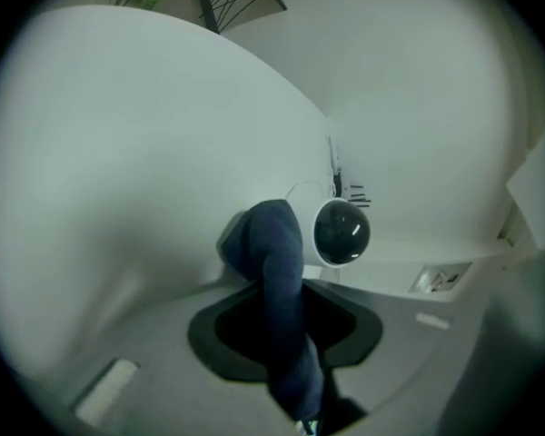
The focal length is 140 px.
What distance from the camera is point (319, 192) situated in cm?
40.9

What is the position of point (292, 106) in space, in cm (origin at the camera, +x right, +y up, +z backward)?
(4.2, 23.4, -23.3)

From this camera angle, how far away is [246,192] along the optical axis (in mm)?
123

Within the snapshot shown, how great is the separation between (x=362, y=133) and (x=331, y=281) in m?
1.316

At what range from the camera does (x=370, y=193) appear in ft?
2.885

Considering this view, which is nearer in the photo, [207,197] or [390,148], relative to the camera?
[207,197]

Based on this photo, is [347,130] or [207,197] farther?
[347,130]

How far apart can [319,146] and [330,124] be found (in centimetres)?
52.5

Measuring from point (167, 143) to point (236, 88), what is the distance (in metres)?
0.095

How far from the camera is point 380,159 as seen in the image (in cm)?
72.5

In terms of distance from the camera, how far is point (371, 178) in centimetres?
82.3

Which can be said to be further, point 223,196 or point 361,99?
point 361,99

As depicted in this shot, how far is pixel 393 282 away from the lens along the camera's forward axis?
3.064ft

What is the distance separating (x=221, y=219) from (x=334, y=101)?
3.351ft

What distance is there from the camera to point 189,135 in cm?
7.2

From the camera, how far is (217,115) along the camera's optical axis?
87mm

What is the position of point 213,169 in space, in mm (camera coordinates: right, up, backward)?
(-43, 35, -91)
